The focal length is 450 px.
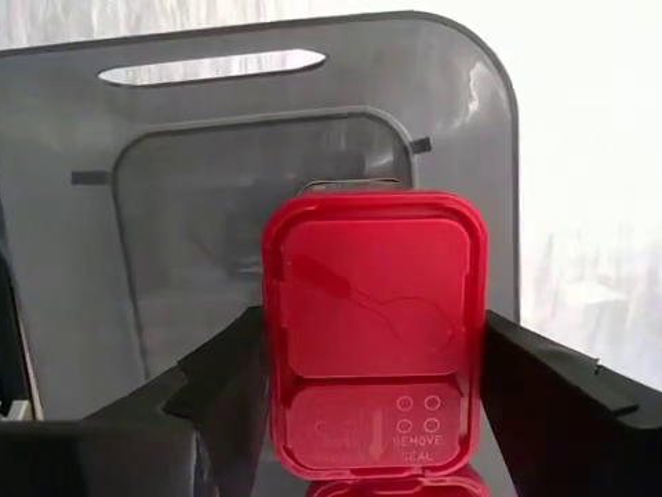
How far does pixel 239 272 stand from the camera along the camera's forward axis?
18.7 cm

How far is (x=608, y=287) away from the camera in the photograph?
0.620 ft

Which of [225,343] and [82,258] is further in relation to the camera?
[82,258]

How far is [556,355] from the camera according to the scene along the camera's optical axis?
7.8cm

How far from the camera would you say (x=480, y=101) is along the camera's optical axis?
0.17 metres

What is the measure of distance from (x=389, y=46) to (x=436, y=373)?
13.0cm

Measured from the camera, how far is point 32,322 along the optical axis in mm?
186

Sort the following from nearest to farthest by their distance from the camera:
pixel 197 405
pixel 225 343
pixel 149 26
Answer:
pixel 197 405
pixel 225 343
pixel 149 26

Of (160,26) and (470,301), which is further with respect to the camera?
(160,26)

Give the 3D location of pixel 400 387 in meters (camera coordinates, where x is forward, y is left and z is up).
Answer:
(0.096, -0.015, -0.030)

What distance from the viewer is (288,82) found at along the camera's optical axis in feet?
0.57

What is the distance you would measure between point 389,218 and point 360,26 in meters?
0.11

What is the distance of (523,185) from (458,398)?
0.12 meters

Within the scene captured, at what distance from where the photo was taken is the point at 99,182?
17.7cm

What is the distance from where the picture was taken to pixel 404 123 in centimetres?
17.7

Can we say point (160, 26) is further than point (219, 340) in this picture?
Yes

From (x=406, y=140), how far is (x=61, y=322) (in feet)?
0.53

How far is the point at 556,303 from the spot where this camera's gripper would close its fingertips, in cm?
11.9

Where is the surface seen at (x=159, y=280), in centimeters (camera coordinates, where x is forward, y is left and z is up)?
(18.6, 7.2, -1.4)

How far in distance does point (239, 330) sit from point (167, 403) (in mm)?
29

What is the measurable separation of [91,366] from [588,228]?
217 millimetres

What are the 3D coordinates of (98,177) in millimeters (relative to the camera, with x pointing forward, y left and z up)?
(177, 93, 28)

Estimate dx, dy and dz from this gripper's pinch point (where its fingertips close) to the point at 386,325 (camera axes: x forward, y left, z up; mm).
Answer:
(-16, -1, 3)

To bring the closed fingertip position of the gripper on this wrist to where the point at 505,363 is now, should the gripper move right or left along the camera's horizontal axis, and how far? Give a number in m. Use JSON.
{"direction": "right", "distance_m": 0.023}

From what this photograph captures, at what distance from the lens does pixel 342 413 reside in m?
0.10

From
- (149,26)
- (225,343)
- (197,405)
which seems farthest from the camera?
(149,26)

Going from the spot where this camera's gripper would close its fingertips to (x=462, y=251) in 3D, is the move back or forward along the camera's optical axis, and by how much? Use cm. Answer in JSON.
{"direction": "back", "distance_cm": 1.9}
